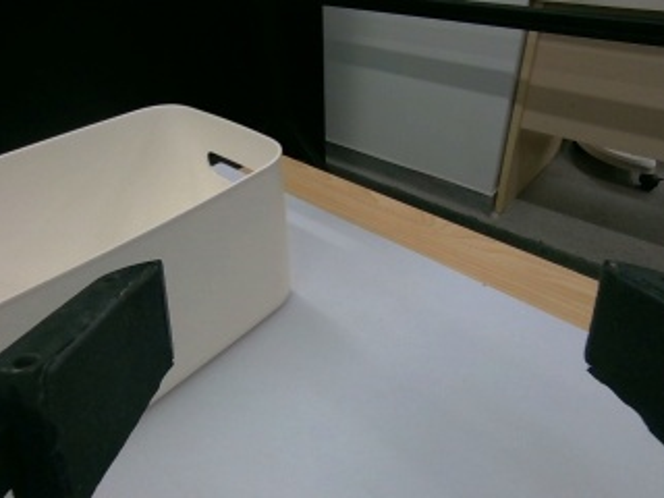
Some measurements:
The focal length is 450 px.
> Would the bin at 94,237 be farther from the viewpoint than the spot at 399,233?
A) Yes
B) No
B
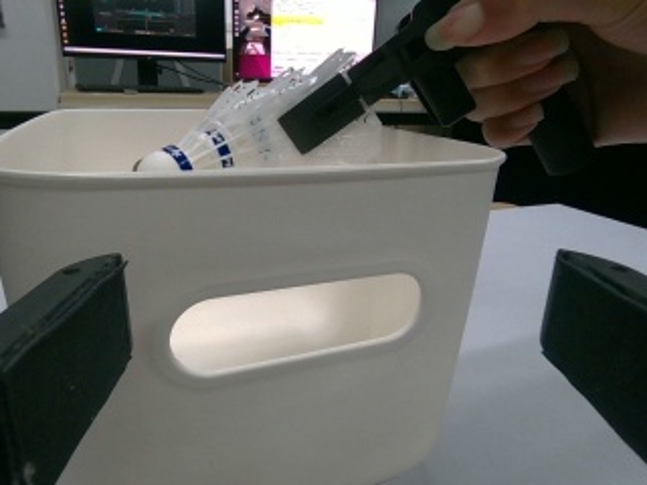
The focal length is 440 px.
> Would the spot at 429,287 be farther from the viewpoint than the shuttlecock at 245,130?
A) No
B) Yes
A
